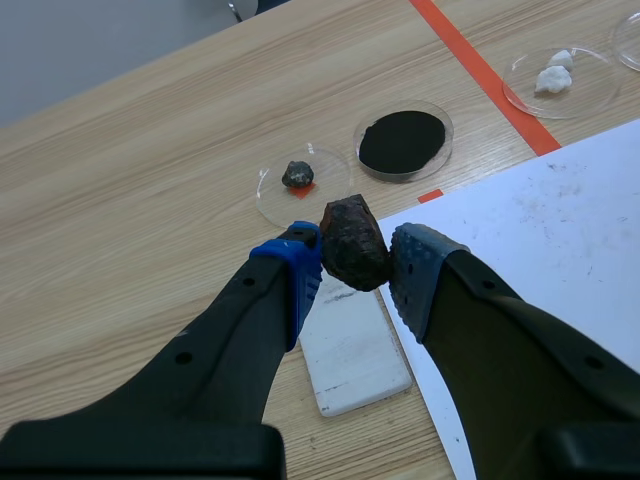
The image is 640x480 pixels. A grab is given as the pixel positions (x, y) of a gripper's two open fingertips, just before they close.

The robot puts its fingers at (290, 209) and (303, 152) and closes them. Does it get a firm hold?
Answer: Yes

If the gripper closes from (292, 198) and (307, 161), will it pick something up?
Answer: Yes

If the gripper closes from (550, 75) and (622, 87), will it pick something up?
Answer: No

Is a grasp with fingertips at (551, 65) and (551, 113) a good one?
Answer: No

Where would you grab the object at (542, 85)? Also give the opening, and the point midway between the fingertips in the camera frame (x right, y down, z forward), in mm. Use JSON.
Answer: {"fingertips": [[506, 86], [600, 84]], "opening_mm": 72, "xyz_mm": [199, -141, 339]}

